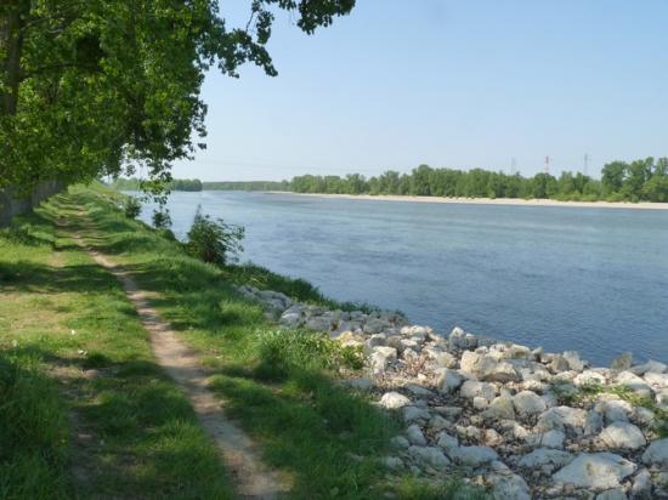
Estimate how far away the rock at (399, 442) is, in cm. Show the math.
Opposite edges: (390, 442), (409, 442)
True size ≈ 21.4 cm
Apparent size = 409 − 390 = 19 px
Focal length ≈ 600 px
Distance from the camera = focal length × true size ÷ apparent size = 600 × 21.4 ÷ 19 = 675.8 cm
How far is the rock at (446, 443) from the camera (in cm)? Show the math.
Opposite edges: (436, 437), (457, 448)
True size ≈ 28.0 cm
Apparent size = √((457 − 436)² + (448 − 437)²) = 24 px
Distance from the camera = focal length × true size ÷ apparent size = 600 × 28.0 ÷ 24 = 700.0 cm
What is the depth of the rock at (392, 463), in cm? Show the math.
Opposite edges: (382, 461), (403, 464)
True size ≈ 22.5 cm
Apparent size = √((403 − 382)² + (464 − 461)²) = 21 px
Distance from the camera = focal length × true size ÷ apparent size = 600 × 22.5 ÷ 21 = 642.9 cm
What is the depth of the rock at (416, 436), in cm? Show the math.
Opposite edges: (412, 424), (423, 446)
True size ≈ 28.6 cm
Apparent size = √((423 − 412)² + (446 − 424)²) = 25 px
Distance from the camera = focal length × true size ÷ apparent size = 600 × 28.6 ÷ 25 = 686.4 cm
